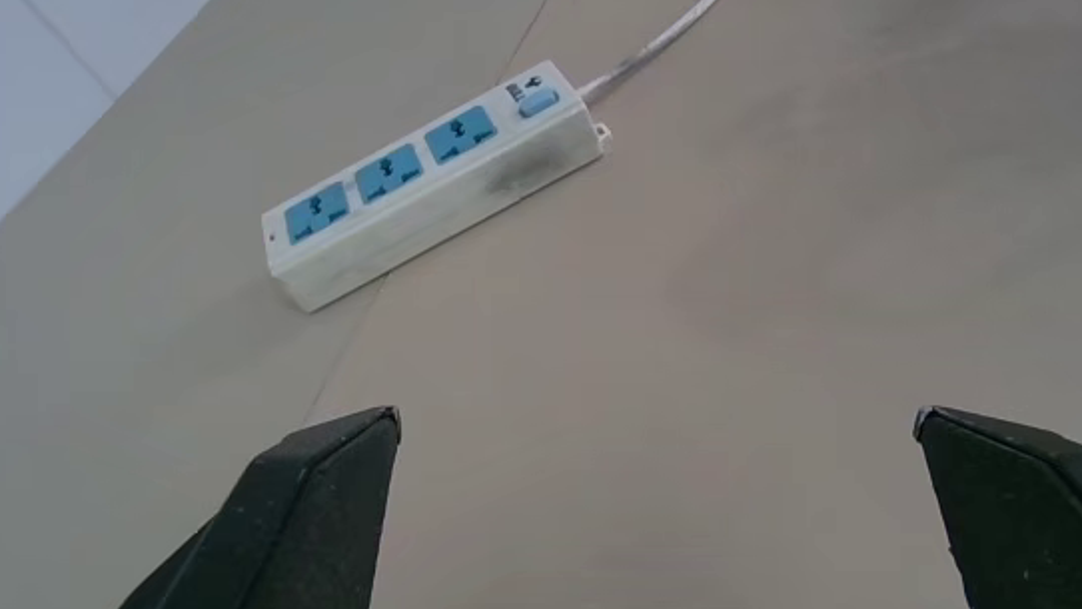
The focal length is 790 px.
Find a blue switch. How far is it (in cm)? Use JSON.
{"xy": [322, 208], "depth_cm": 37.5}
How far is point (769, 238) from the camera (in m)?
0.310
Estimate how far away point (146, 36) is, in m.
0.637
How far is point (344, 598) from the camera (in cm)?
8.1
